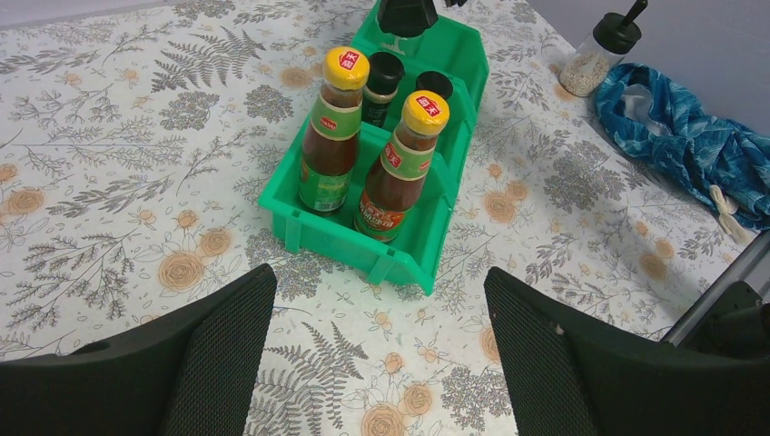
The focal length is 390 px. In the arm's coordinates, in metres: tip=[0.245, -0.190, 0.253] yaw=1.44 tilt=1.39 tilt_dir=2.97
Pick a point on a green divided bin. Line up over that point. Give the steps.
Green divided bin: at (399, 262)
Going straight down, the gripper lands at: (324, 371)
Error right in the image ~ 0.053 m
Error up in the image ~ 0.081 m
Image right, in the arm's axes = (cos(yaw), sin(yaw)) = (cos(1.44), sin(1.44)) = (0.130, 0.991)
Image up, in the arm's axes = (-sin(yaw), cos(yaw)) = (-0.991, 0.130)
Move = error right * image right + error up * image up = 0.053 * (0.130, 0.991) + 0.081 * (-0.991, 0.130) = (-0.073, 0.063) m
Target = tip + move = (0.245, -0.190) + (-0.073, 0.063) = (0.172, -0.127) m
Length of the move = sqrt((-0.073)**2 + 0.063**2) = 0.096 m
Lined up to begin with (within 0.02 m)? 0.096 >= 0.02, so no
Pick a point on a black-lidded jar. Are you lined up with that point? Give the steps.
Black-lidded jar: at (386, 73)
Going straight down, the gripper lands at: (324, 371)
Error right in the image ~ 0.032 m
Error up in the image ~ 0.277 m
Image right, in the arm's axes = (cos(yaw), sin(yaw)) = (cos(1.44), sin(1.44)) = (0.130, 0.991)
Image up, in the arm's axes = (-sin(yaw), cos(yaw)) = (-0.991, 0.130)
Move = error right * image right + error up * image up = 0.032 * (0.130, 0.991) + 0.277 * (-0.991, 0.130) = (-0.270, 0.068) m
Target = tip + move = (0.245, -0.190) + (-0.270, 0.068) = (-0.025, -0.122) m
Length of the move = sqrt((-0.270)**2 + 0.068**2) = 0.278 m
Lined up (within 0.02 m)? 0.278 >= 0.02, so no
